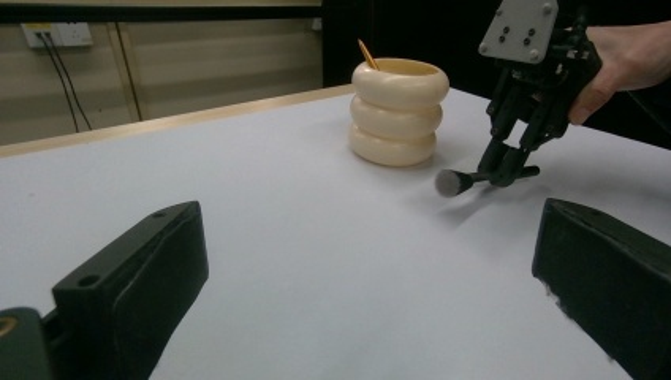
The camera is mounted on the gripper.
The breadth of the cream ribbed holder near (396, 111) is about 95 mm.
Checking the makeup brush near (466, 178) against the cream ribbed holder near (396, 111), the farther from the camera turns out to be the cream ribbed holder.
